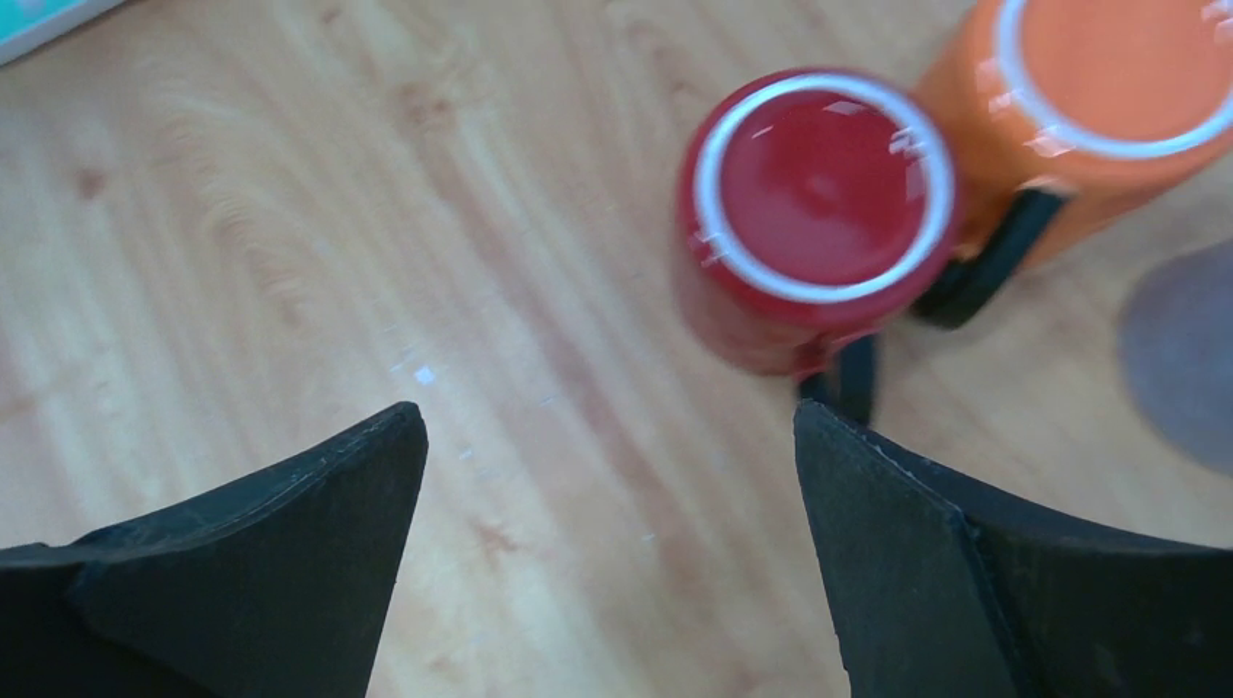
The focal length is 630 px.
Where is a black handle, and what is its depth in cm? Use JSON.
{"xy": [973, 279], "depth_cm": 20.1}
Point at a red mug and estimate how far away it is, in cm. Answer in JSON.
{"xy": [814, 197], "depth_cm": 17.8}
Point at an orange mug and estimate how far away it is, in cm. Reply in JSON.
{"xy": [1076, 90], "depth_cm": 17.6}
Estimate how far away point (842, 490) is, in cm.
11.5
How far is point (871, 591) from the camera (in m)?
0.10
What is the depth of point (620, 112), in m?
0.28
